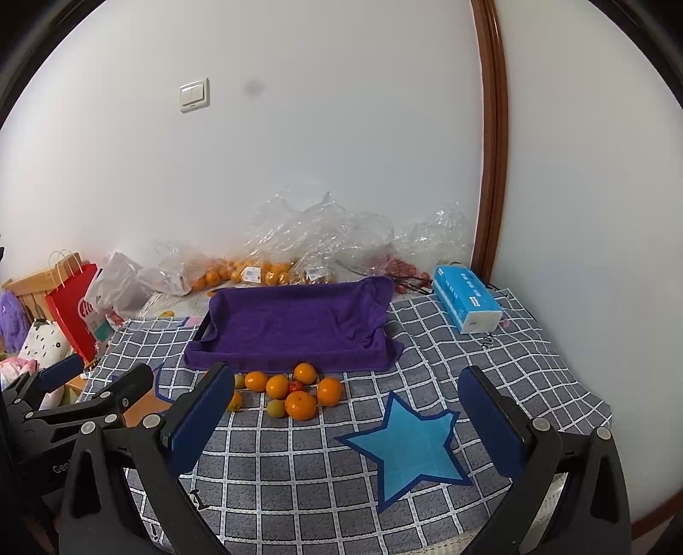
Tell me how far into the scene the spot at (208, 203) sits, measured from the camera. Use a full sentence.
The distance between the lens and the spot at (208, 203) is 0.617 metres.

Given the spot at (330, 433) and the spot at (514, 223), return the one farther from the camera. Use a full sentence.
Between the spot at (330, 433) and the spot at (514, 223), the object deeper in the scene is the spot at (514, 223).

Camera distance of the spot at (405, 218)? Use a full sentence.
The scene depth at the spot at (405, 218) is 0.688 metres.

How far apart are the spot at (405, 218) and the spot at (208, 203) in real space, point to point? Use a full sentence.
The real-world distance between the spot at (405, 218) and the spot at (208, 203) is approximately 0.540 metres.

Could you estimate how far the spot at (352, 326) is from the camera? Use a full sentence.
Looking through the camera, the spot at (352, 326) is about 0.480 metres away.

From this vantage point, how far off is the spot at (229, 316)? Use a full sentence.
The camera sees the spot at (229, 316) at a depth of 0.513 metres.

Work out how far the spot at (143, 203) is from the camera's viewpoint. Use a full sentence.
The distance between the lens and the spot at (143, 203) is 0.584 metres.

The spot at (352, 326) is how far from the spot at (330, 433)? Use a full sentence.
The 3D distance between the spot at (330, 433) and the spot at (352, 326) comes to 0.218 metres.

